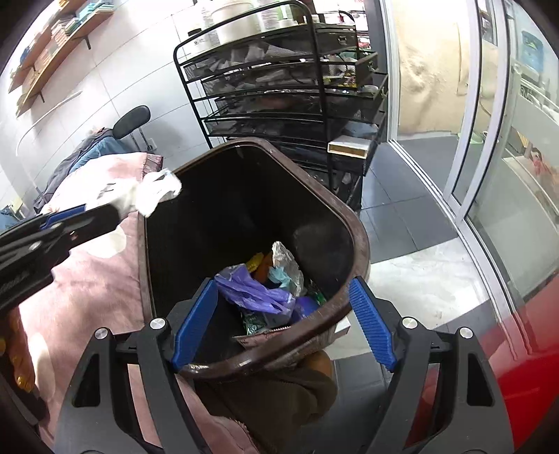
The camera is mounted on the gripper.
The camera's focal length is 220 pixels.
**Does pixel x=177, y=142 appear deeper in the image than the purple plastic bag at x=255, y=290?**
yes

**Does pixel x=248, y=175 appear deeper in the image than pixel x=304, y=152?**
no

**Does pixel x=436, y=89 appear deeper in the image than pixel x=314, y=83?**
yes

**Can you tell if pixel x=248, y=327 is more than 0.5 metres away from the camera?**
no

